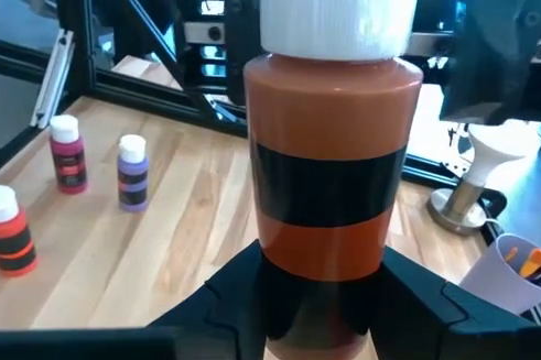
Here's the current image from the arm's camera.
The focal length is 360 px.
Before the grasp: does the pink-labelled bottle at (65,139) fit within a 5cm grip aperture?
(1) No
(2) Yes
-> 2
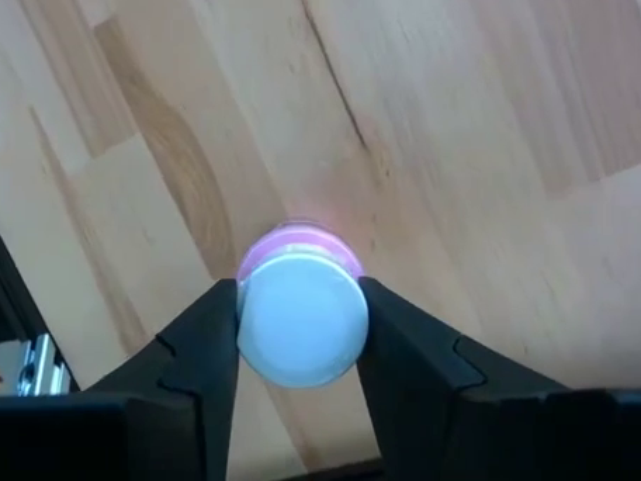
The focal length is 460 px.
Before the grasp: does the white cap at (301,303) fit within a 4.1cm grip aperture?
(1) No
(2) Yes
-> 2
